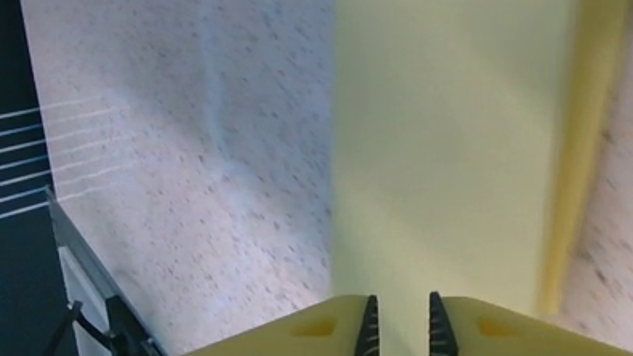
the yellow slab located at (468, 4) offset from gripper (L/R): right 0.013 meters
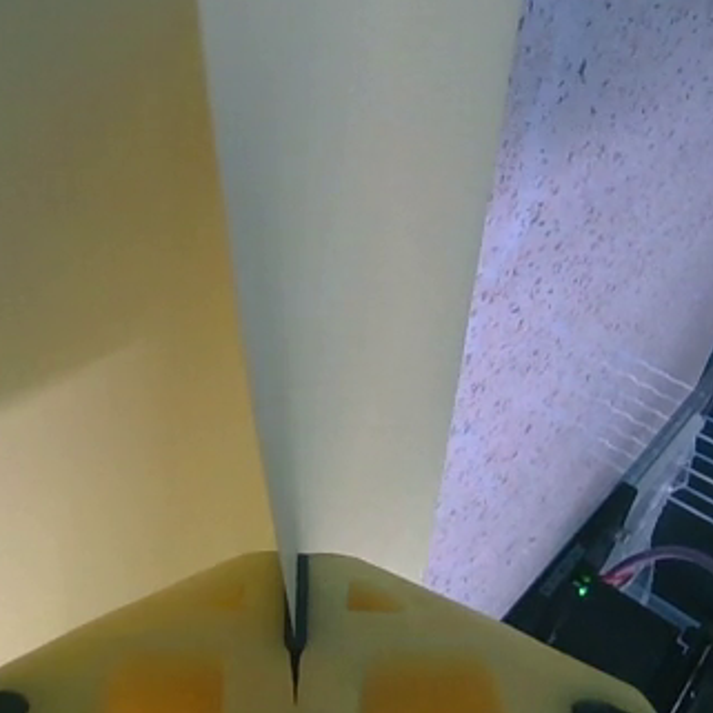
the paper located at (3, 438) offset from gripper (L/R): left 0.037 meters
